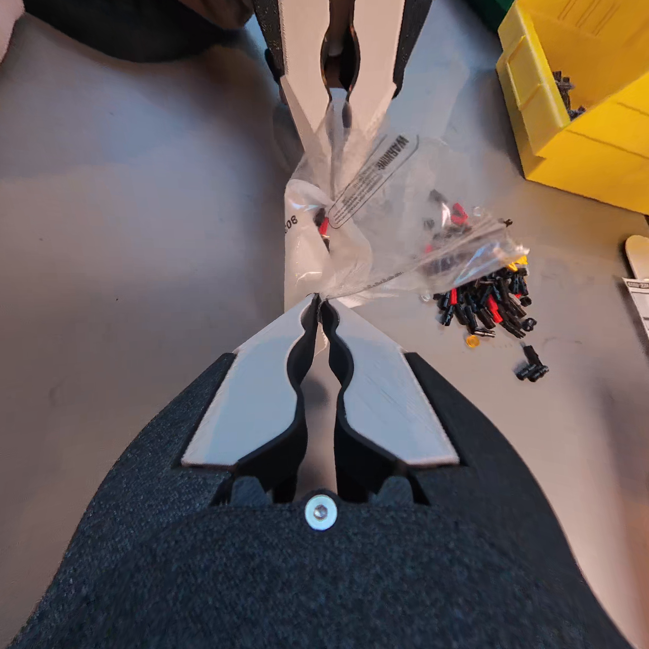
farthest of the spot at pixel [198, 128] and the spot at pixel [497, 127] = The spot at pixel [497, 127].
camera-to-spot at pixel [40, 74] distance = 0.19 metres.
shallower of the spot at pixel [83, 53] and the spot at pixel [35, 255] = The spot at pixel [35, 255].
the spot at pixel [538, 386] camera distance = 0.20 metres.
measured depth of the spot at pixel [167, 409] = 0.08 metres.
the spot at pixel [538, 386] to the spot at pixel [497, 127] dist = 0.27 metres.
